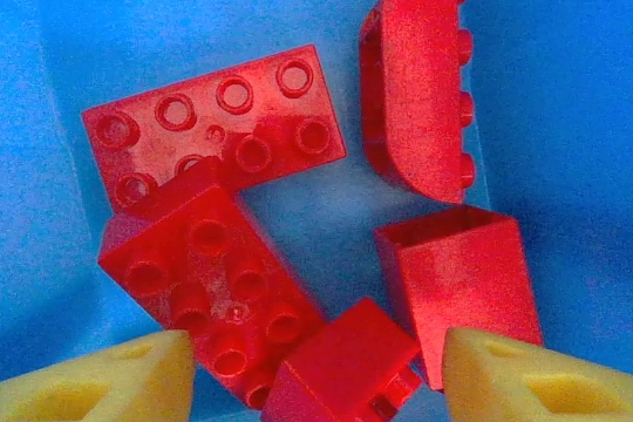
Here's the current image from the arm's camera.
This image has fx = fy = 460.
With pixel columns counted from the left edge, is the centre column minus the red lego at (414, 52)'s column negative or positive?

negative

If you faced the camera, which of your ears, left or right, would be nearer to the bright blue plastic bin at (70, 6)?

right

